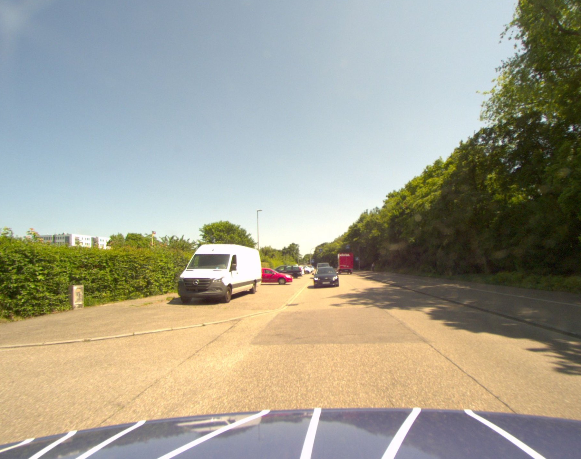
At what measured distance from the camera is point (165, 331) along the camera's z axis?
7391mm

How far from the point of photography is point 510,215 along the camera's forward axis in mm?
15639

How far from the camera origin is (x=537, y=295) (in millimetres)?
8582

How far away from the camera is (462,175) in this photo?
23.3 metres

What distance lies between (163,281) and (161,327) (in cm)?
833

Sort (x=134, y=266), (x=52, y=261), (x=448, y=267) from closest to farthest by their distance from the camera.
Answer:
(x=52, y=261) → (x=134, y=266) → (x=448, y=267)

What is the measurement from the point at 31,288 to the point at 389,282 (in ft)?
50.3

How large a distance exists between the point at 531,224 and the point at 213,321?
1667 centimetres

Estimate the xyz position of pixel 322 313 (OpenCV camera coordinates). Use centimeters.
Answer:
(112, 281, 949)

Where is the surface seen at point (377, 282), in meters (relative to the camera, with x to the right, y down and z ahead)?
(5.13, 3.10, 16.45)

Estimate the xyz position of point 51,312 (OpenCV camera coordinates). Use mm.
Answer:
(-7576, 2726, 9972)

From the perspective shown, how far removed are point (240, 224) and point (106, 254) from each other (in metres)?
43.0

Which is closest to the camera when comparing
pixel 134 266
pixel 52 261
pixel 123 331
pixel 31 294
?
pixel 123 331

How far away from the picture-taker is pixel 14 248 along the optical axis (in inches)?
364

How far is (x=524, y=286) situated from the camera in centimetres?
1059

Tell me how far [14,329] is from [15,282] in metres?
1.47

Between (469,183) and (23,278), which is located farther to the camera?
(469,183)

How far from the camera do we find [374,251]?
197 ft

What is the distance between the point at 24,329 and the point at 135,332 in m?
3.07

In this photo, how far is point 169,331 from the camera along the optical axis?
7.42 m

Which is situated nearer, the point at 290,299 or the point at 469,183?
the point at 290,299

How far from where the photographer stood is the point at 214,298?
38.2 ft

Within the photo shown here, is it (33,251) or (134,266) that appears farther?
(134,266)
